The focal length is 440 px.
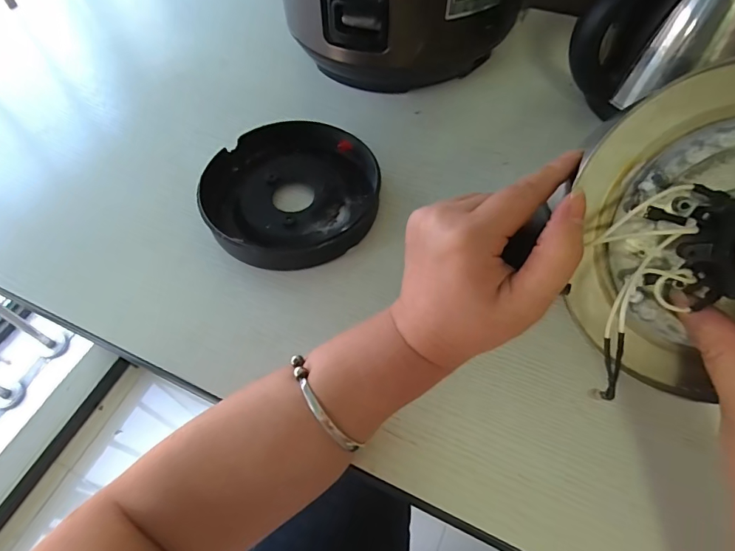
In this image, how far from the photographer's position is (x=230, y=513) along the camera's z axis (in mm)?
223

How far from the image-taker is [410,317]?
0.232m

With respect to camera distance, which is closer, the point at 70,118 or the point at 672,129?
the point at 672,129

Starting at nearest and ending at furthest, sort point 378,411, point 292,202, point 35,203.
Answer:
point 378,411
point 292,202
point 35,203

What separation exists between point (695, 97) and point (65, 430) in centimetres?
123.7

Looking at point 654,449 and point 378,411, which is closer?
point 378,411

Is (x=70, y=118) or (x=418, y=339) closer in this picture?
(x=418, y=339)

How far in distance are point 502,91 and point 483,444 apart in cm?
36.2

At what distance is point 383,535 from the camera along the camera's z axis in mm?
493

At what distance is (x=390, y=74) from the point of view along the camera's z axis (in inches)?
17.74

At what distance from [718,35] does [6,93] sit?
1.002m

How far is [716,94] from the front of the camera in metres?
0.197

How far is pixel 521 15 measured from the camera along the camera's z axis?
48.5 centimetres

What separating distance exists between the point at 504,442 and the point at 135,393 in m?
1.112

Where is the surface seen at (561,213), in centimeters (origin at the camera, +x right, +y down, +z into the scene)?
(8.1, -2.6, 18.7)

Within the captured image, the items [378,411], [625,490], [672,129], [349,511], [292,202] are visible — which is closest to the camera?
[672,129]

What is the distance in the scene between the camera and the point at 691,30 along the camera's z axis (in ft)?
1.259

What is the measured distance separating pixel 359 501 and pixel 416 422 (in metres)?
0.260

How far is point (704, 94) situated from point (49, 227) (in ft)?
3.519

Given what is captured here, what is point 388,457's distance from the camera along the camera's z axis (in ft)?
0.925

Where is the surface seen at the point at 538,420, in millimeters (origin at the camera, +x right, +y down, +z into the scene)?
(112, 95, 292)

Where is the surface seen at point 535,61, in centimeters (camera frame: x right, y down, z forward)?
(18.8, -24.0, 50.1)

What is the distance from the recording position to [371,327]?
24.6 cm
